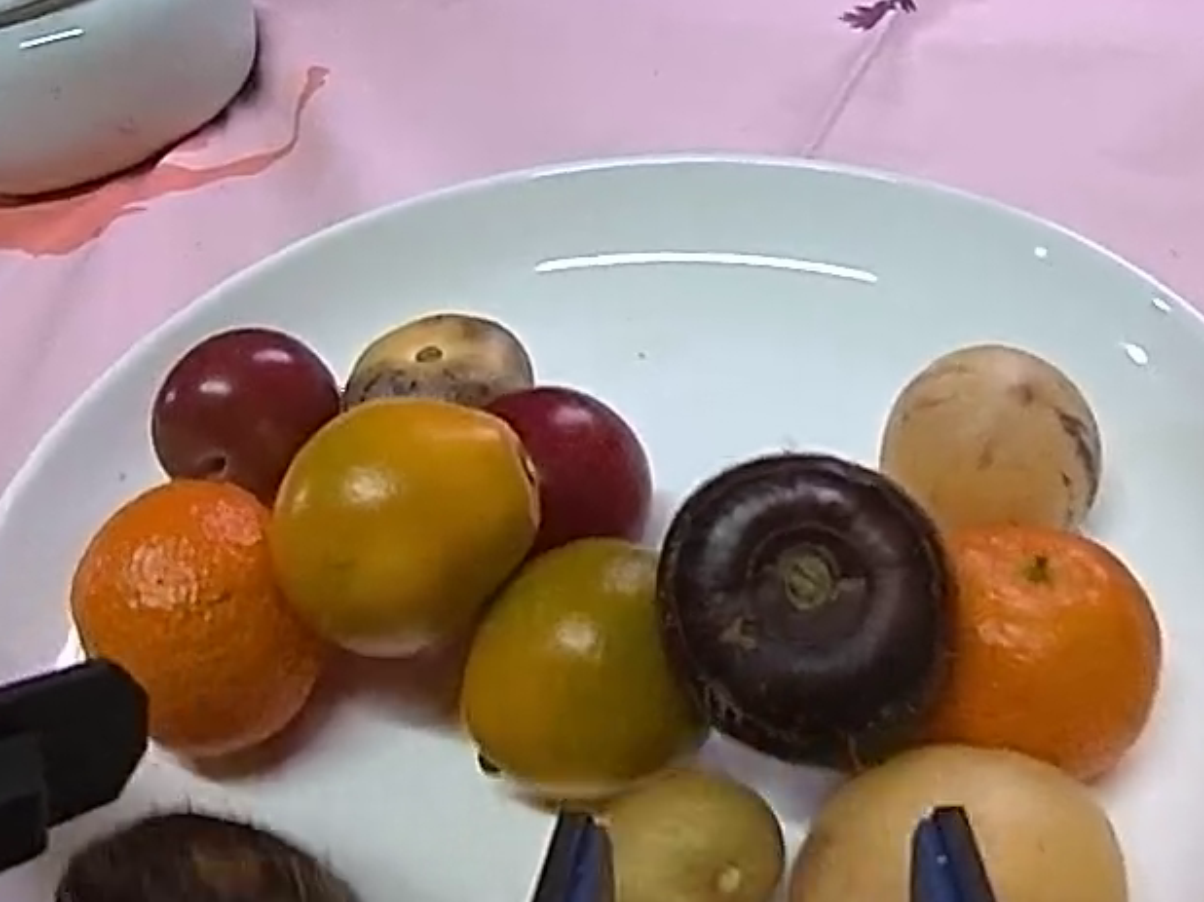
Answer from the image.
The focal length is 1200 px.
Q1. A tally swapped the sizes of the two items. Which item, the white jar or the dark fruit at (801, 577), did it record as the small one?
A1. The white jar.

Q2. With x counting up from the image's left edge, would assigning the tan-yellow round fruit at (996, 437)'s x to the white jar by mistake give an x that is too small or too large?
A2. Too large.

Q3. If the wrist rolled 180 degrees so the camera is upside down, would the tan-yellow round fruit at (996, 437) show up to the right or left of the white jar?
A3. Left.

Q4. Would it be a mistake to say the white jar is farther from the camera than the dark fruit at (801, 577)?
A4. No.

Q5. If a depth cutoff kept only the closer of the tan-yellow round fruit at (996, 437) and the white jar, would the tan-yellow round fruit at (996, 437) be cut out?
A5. No.

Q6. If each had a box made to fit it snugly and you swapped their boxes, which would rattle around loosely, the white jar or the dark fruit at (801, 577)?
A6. The dark fruit.

